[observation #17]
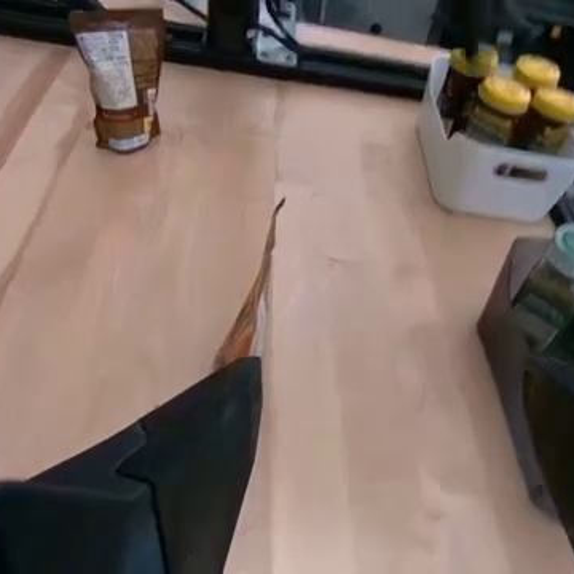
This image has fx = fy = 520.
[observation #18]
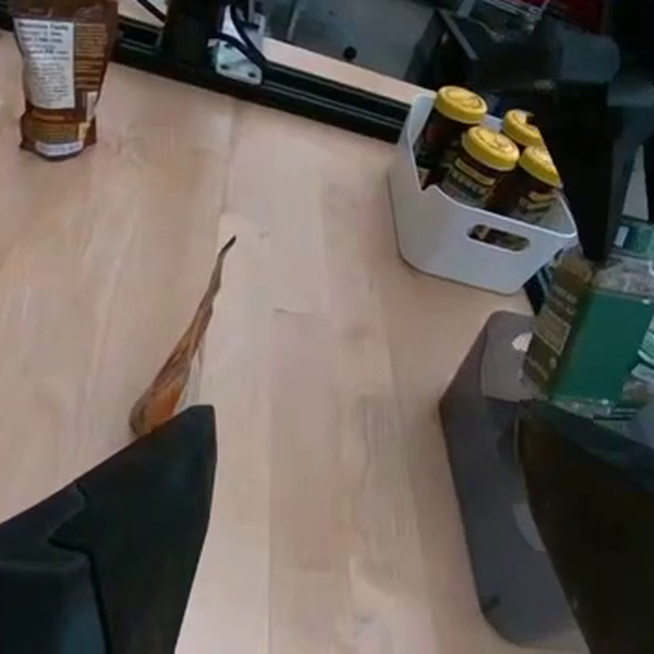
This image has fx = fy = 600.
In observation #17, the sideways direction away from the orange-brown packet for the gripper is right.
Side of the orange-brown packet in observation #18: left.
